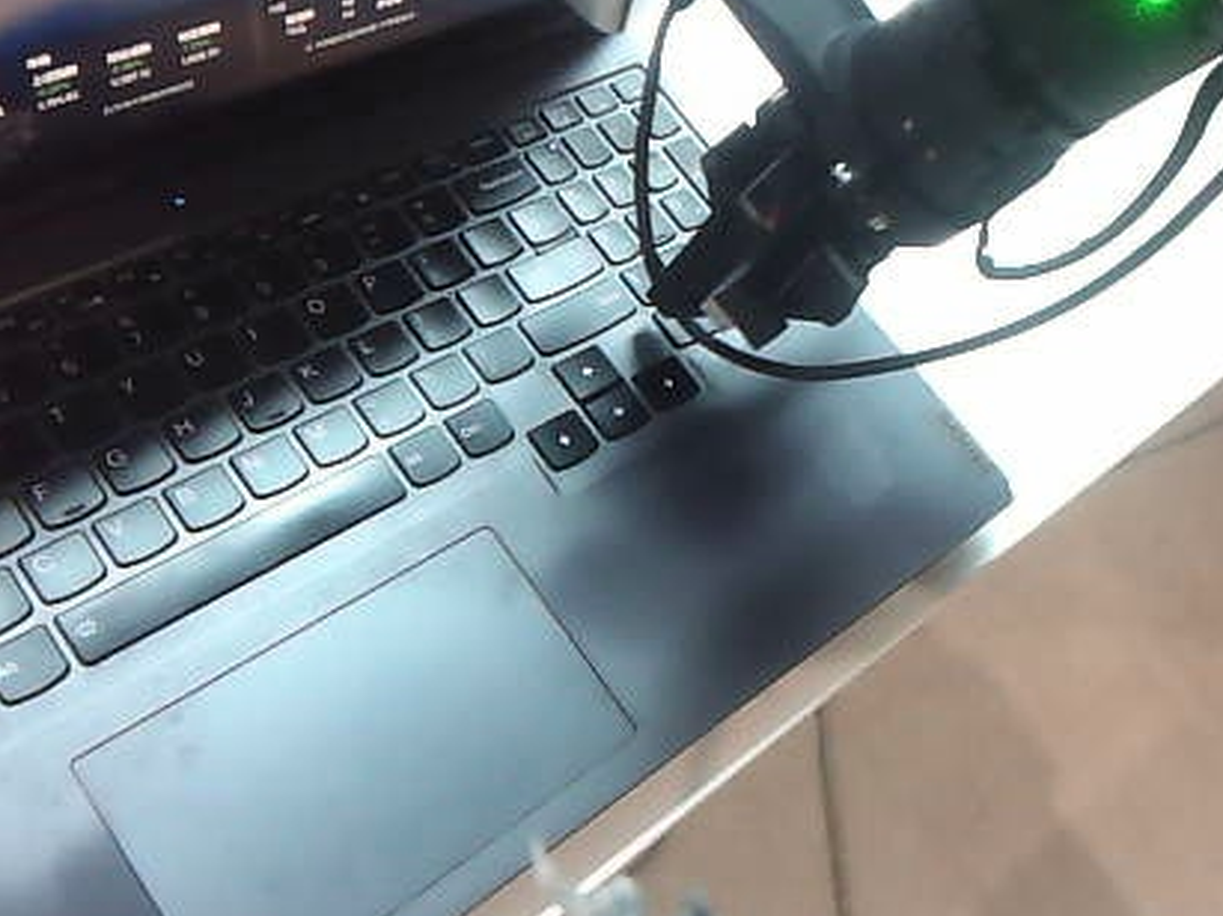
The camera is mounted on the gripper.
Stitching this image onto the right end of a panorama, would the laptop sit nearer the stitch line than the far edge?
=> Yes.
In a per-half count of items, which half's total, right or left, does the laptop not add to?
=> Right.
